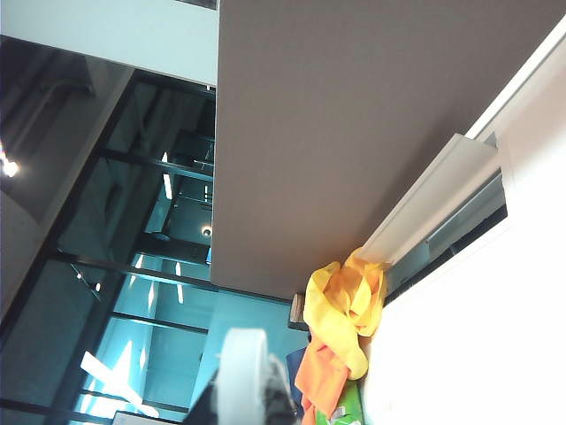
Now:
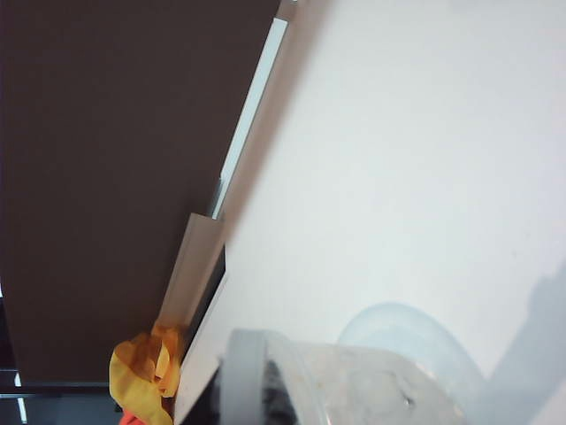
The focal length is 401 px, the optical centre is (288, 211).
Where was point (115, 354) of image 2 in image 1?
[313, 280]
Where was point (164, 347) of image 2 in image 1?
[364, 283]
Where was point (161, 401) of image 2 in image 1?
[357, 339]
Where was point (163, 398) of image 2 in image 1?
[359, 336]
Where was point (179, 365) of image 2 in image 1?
[382, 306]
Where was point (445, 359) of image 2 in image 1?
out of view
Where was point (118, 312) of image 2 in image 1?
[316, 236]
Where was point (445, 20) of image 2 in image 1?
out of view
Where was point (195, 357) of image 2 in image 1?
[417, 306]
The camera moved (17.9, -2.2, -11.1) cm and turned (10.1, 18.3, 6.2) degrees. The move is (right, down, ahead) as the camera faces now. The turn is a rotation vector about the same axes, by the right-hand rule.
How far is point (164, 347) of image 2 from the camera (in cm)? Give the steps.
In image 1: (364, 283)
Lens distortion: small
Corrected for the turn = (364, 283) rotated by (-10.1, -18.3, -6.2) degrees = (247, 356)
Disparity in x = 247 - 164 = 83 px
Pixels from centre = 247 - 288 = -41 px
Depth = (focal length * move right - pixels from centre * move ahead) / disparity = (401 * 17.9 - (-41) * (-11.1)) / 83 = (7177.9 - 455.1) / 83 = 6722.8 / 83 = 81.0 cm
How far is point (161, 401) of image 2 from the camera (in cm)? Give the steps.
In image 1: (357, 339)
Lens distortion: small
Corrected for the turn = (357, 339) rotated by (-10.1, -18.3, -6.2) degrees = (246, 419)
Disparity in x = 246 - 161 = 85 px
Pixels from centre = 246 - 288 = -42 px
Depth = (focal length * move right - pixels from centre * move ahead) / disparity = (401 * 17.9 - (-42) * (-11.1)) / 85 = (7177.9 - 466.2) / 85 = 6711.7 / 85 = 79.0 cm
